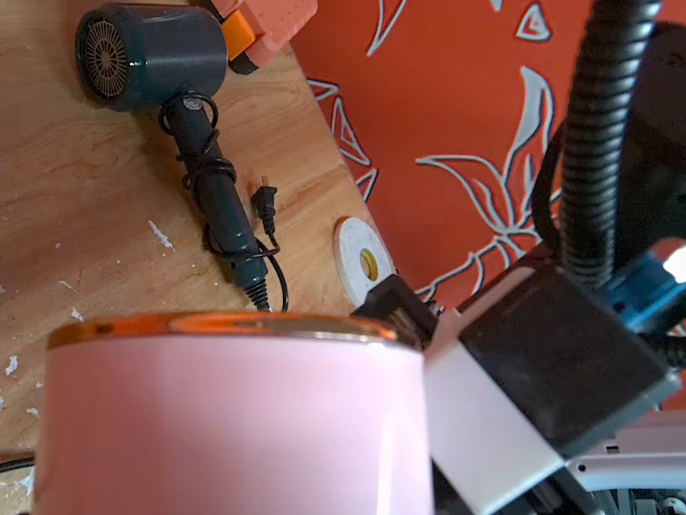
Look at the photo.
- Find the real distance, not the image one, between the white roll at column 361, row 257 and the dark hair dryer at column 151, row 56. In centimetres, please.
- Roughly 37.8 cm
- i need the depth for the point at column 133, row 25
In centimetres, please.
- Roughly 32.2 cm
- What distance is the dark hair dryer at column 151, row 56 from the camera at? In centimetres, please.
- Roughly 33.2 cm
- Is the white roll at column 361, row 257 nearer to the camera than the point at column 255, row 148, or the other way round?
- The point at column 255, row 148
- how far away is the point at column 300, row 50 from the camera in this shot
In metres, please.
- Roughly 0.755 m
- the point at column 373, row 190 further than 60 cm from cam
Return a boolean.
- True
